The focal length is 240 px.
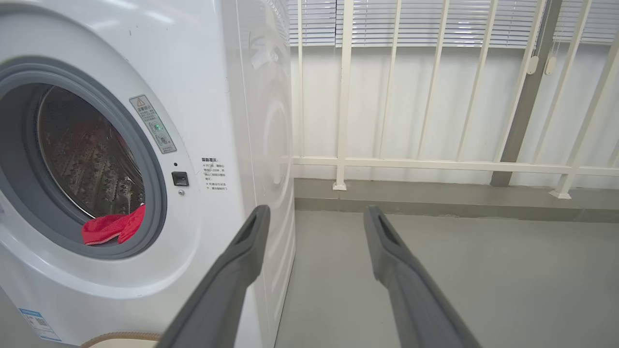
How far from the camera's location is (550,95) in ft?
3.670

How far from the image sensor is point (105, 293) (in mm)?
452

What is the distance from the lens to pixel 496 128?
1.212 metres

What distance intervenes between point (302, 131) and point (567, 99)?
135.3 centimetres

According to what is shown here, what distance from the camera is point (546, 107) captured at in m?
1.139

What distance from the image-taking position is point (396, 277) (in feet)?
0.244

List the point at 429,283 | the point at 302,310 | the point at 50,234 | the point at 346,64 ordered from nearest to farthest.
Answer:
1. the point at 429,283
2. the point at 50,234
3. the point at 302,310
4. the point at 346,64

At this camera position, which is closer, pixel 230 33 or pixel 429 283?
pixel 429 283

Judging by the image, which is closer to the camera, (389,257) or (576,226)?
(389,257)

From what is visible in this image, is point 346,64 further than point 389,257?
Yes

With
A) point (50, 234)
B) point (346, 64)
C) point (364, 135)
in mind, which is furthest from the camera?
point (364, 135)

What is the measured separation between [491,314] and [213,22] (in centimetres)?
90.9

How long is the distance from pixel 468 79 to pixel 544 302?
1.023 metres

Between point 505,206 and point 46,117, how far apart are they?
163.7cm

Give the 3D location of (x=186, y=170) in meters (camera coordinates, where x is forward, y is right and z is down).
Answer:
(0.343, -0.179, -0.035)

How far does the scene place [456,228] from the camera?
107.7cm

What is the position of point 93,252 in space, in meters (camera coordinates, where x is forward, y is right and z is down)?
(0.432, -0.406, 0.109)

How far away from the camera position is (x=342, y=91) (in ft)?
3.625

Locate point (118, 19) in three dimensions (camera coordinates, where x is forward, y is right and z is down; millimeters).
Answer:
(254, -215, -198)

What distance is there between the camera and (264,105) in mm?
415

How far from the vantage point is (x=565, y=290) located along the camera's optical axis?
2.350 ft

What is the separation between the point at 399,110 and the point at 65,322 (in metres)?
1.467

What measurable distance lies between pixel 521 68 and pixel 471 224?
0.780m
